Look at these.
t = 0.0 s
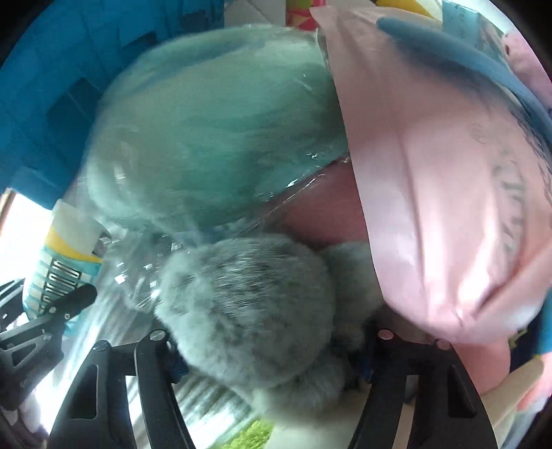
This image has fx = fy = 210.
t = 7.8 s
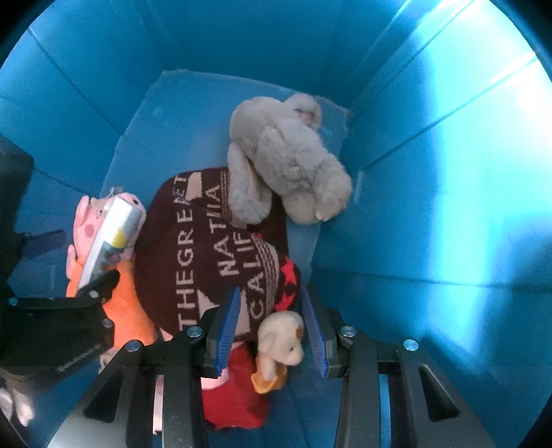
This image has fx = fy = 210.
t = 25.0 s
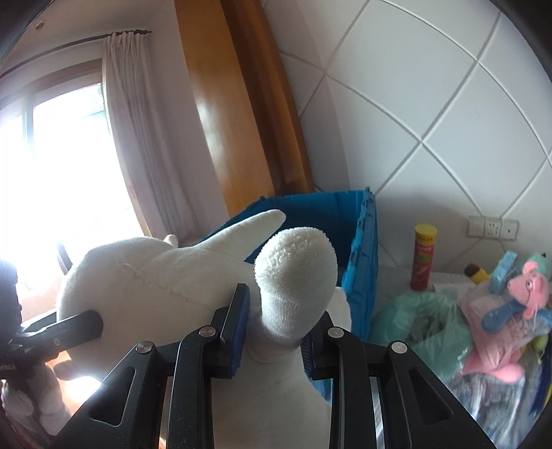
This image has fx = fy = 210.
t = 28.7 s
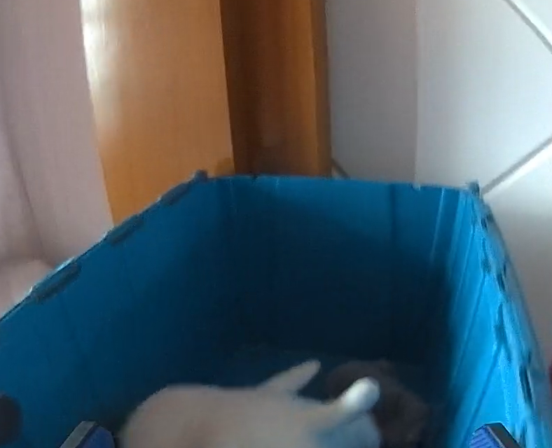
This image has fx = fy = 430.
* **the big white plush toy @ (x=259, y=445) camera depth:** 323 mm
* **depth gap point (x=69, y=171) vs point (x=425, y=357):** 463 mm
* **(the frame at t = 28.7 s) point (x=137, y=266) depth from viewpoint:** 478 mm
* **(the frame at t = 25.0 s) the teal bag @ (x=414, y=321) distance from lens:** 372 mm
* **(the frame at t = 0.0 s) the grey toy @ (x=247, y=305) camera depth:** 79 mm
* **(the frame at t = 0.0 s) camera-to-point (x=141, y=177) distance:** 91 mm
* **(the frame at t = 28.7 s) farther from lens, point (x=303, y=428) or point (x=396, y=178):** Point (x=396, y=178)
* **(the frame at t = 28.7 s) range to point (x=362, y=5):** 630 mm
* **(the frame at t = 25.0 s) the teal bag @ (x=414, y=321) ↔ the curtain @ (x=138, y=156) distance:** 1460 mm
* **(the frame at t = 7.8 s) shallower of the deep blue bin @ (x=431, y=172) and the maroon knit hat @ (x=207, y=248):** The deep blue bin
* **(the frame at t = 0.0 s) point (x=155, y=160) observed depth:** 87 mm
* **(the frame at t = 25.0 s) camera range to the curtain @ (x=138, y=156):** 1025 mm
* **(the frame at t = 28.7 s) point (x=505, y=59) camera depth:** 561 mm
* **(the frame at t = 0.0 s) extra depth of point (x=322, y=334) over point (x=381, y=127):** 27 mm
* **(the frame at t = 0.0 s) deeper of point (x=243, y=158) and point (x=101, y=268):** Point (x=101, y=268)
